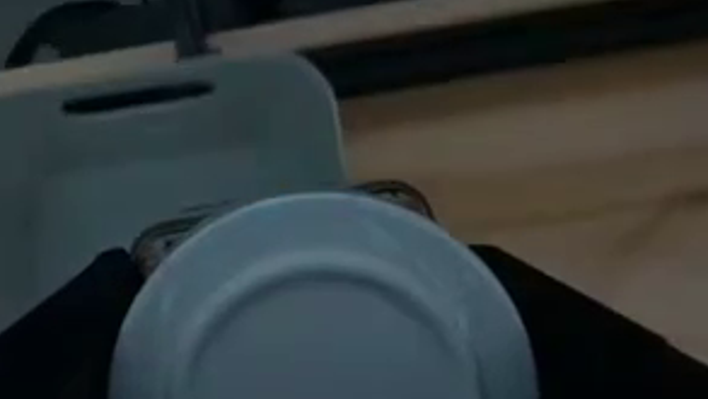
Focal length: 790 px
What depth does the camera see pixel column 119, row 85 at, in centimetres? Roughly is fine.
27 cm.
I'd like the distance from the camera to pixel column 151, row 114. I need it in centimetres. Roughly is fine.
29 cm.
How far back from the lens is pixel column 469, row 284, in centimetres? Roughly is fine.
9 cm.
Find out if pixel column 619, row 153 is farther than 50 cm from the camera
No.
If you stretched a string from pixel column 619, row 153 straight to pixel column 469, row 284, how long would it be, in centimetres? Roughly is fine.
28 cm.
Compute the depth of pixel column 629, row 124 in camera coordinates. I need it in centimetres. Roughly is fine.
35 cm.
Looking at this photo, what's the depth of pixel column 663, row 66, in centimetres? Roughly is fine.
35 cm.
